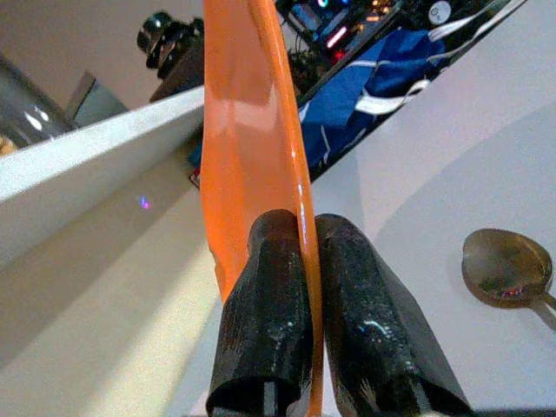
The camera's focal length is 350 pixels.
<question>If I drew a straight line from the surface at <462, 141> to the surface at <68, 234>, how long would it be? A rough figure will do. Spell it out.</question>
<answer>fifty-one centimetres</answer>
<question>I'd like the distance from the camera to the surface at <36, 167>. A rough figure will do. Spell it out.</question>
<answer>twenty-eight centimetres</answer>
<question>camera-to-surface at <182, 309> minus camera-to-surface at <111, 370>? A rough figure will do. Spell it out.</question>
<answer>thirteen centimetres</answer>
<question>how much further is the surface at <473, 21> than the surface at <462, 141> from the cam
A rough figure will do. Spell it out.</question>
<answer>twenty-eight centimetres</answer>
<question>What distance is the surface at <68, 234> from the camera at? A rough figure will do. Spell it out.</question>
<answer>forty-nine centimetres</answer>
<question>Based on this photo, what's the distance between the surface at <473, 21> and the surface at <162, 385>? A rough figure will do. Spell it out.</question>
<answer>seventy-nine centimetres</answer>
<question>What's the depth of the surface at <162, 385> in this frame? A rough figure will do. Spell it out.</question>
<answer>forty-six centimetres</answer>
